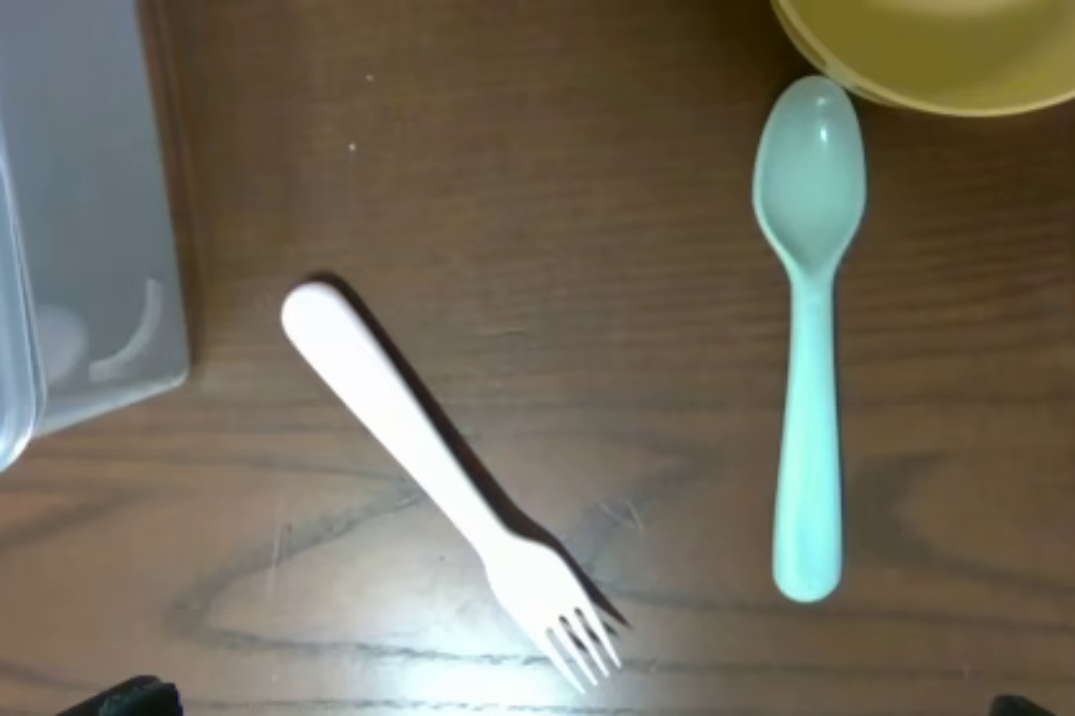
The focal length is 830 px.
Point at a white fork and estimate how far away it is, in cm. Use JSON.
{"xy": [534, 582], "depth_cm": 27.7}
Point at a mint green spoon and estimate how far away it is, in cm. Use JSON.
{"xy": [811, 151], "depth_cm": 24.1}
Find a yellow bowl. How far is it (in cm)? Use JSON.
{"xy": [974, 59], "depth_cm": 23.2}
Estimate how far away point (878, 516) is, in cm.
27.0
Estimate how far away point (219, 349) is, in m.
0.271
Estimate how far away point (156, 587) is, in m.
0.288
